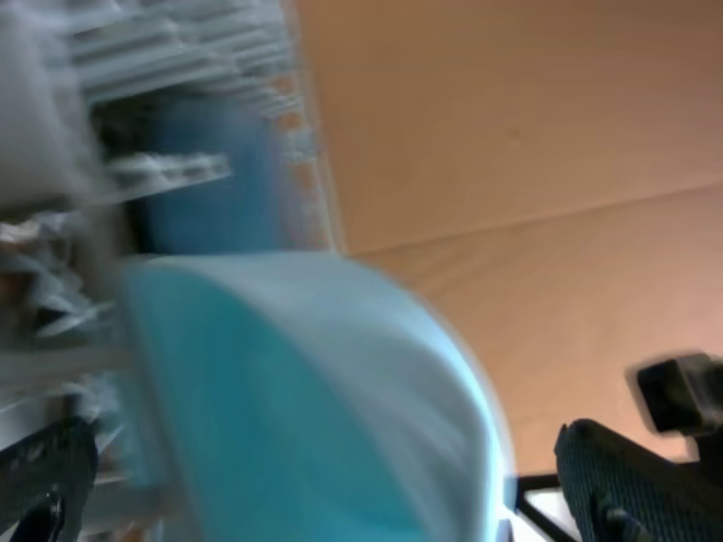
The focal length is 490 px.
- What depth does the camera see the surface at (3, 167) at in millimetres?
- About 96 millimetres.
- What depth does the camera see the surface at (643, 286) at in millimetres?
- About 704 millimetres.
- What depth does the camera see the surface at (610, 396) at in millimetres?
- About 738 millimetres.
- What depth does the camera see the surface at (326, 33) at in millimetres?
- About 666 millimetres.
